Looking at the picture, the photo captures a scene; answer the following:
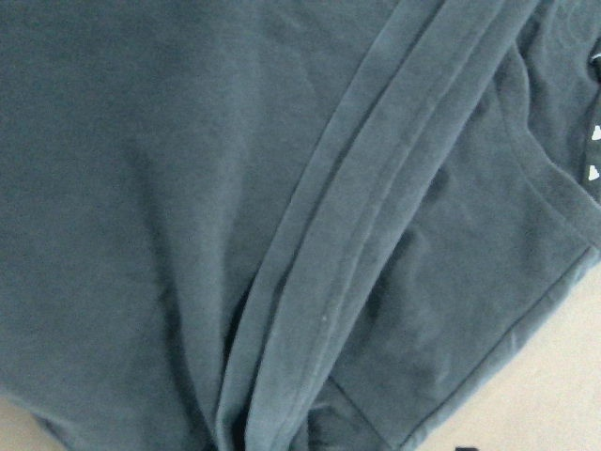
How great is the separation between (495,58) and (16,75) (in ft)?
0.610

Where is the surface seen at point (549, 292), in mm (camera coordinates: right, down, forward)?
(109, 30, 191)

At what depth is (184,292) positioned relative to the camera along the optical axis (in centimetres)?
14.7

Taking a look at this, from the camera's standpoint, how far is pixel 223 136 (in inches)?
6.16

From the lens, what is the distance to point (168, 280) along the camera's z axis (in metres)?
0.147

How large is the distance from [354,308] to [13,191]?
4.81 inches

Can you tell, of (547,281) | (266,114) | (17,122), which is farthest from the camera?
(547,281)

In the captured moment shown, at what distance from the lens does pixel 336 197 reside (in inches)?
6.53

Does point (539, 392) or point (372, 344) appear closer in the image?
point (372, 344)

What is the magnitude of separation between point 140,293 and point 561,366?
188 millimetres

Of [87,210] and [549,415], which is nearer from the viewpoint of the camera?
[87,210]

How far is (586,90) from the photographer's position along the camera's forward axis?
0.206 m

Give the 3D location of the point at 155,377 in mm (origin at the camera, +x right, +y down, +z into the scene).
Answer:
(-49, 51, 145)

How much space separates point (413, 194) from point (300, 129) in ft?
0.169

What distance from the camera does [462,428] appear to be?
0.603 feet

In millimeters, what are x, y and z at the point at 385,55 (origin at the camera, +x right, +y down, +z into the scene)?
(35, -70, 181)

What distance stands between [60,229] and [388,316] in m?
0.122

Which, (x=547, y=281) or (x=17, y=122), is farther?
(x=547, y=281)

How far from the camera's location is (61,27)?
14.5cm

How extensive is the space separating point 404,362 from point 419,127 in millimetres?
94

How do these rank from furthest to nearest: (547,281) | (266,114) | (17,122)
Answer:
(547,281) → (266,114) → (17,122)

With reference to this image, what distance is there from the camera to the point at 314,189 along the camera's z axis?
0.547ft

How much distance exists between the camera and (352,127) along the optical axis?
17.4cm
